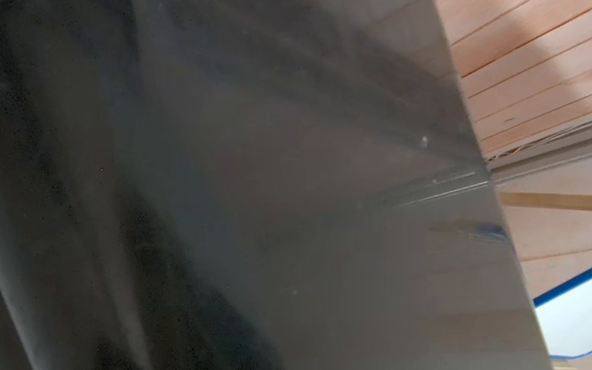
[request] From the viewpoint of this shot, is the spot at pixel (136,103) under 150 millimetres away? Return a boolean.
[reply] true
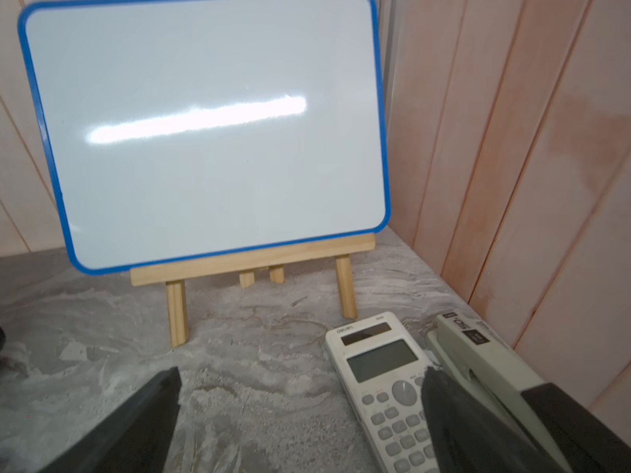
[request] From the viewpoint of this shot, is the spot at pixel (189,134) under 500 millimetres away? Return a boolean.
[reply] true
